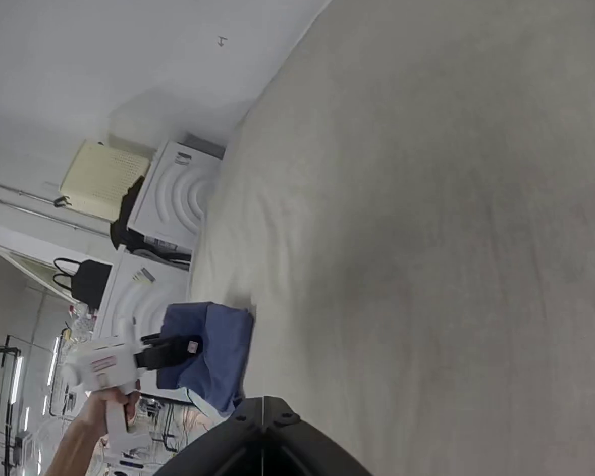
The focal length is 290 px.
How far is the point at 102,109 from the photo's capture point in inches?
52.42

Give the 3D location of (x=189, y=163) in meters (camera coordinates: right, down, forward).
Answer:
(-0.552, -0.402, 1.408)

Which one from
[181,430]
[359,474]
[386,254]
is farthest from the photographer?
[181,430]

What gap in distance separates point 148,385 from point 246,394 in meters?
0.82

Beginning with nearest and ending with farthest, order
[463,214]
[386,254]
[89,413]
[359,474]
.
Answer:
[359,474], [463,214], [386,254], [89,413]

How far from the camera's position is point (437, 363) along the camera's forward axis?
15.7 cm

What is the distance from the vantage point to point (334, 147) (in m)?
0.38

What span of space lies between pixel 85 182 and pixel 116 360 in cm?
140.0

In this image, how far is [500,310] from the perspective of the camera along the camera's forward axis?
0.14 meters

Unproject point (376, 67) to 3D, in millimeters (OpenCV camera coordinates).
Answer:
(109, -229, 337)

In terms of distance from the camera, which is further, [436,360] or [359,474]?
[436,360]

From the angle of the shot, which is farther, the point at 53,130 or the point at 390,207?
the point at 53,130

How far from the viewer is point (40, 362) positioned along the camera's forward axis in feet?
12.82

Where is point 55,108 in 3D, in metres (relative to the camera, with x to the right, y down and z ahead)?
(-1.472, -0.900, 1.266)

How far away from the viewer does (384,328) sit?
8.22 inches

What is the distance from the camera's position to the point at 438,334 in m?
0.17

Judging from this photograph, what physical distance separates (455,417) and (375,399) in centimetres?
6.9

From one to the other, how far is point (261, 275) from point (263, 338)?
10.9cm

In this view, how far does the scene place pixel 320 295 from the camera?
297mm

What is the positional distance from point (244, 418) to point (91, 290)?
1.31m

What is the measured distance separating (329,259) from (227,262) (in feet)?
1.32

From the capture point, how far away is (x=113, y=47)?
0.97 m

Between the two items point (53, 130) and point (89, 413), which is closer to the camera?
point (89, 413)
